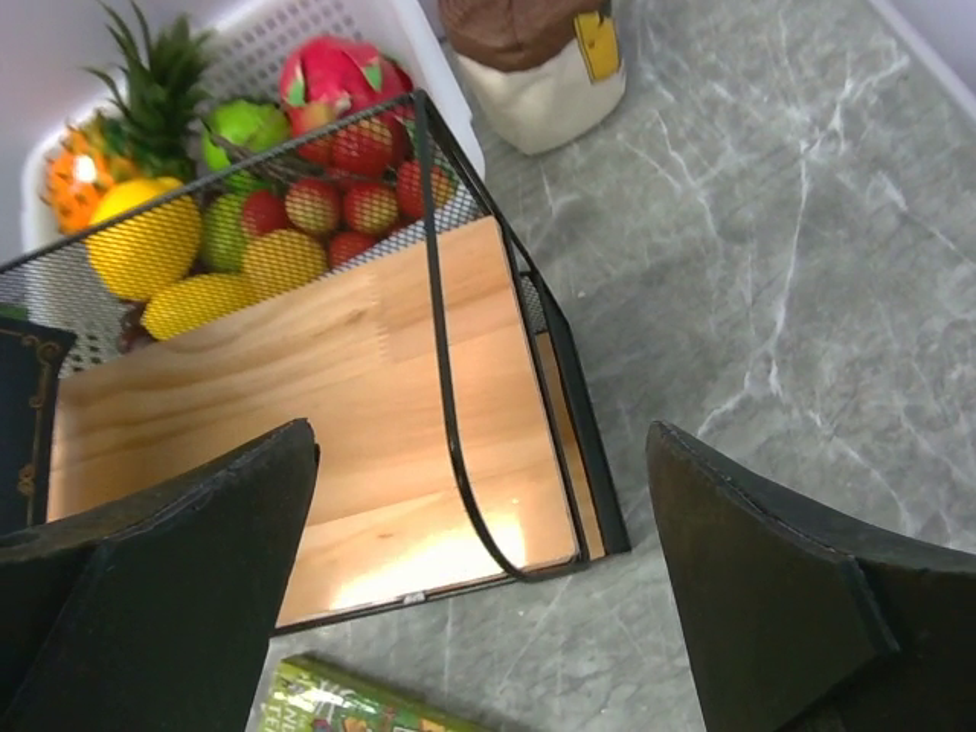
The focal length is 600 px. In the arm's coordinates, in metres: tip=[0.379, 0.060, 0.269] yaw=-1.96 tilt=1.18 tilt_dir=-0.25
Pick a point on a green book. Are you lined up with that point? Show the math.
Green book: at (313, 697)
Spot straight below the gripper: (564, 473)
Error right in the picture ≈ -0.203 m
Error up in the picture ≈ -0.127 m
Picture right, in the arm's axes = (cos(yaw), sin(yaw)) = (cos(-1.96), sin(-1.96)) = (-0.379, -0.925)
Picture up, in the arm's axes = (-sin(yaw), cos(yaw)) = (0.925, -0.379)
Move = error right × picture right + error up × picture up = -0.203 × (-0.379, -0.925) + (-0.127) × (0.925, -0.379) = (-0.041, 0.236) m
Target = tip + move = (0.379, 0.060) + (-0.041, 0.236) = (0.338, 0.296) m
Length of the move = √((-0.041)² + 0.236²) = 0.240 m
Lined up (within 0.02 m)? 0.240 ≥ 0.02, so no
